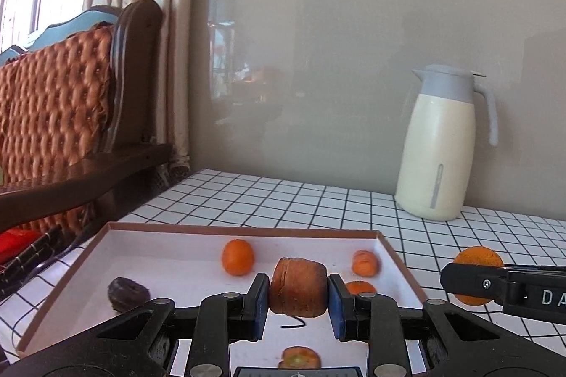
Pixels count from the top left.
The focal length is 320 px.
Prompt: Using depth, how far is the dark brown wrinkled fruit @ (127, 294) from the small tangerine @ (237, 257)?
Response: 12.3 cm

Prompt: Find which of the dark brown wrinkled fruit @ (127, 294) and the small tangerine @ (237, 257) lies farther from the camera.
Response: the small tangerine

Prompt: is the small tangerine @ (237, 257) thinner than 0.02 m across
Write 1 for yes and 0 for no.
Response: 0

